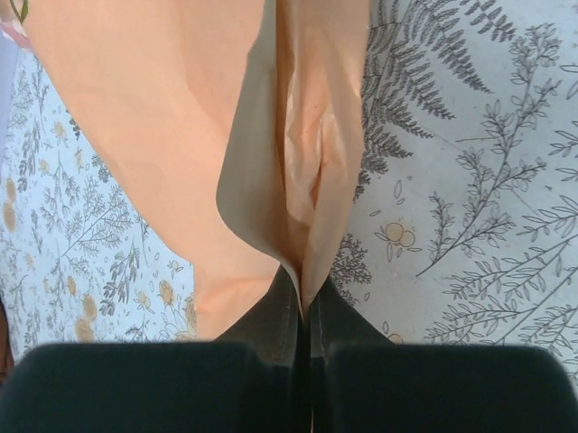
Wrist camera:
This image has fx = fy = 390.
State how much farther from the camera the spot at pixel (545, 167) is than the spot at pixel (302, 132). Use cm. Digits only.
2.5

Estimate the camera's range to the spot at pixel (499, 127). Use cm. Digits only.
16.1

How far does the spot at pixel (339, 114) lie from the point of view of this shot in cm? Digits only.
12.6

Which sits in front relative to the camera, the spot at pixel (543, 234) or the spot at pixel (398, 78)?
spot at pixel (543, 234)

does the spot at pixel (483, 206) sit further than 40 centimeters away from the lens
No.

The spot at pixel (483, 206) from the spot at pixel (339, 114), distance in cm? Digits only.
8.9

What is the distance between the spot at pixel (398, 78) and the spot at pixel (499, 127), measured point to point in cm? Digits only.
5.3

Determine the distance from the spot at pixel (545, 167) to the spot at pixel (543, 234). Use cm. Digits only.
2.8

